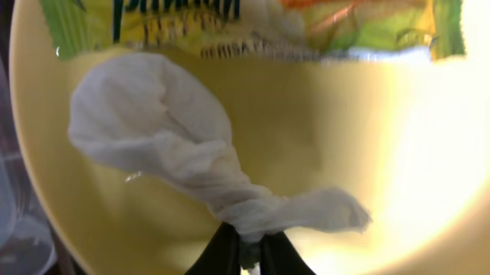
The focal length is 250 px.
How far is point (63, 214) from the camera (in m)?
0.076
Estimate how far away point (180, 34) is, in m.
0.077
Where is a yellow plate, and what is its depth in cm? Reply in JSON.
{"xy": [371, 128], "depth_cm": 9.7}
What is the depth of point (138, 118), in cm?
8.0
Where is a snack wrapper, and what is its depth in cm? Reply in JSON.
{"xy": [286, 30], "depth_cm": 8.4}
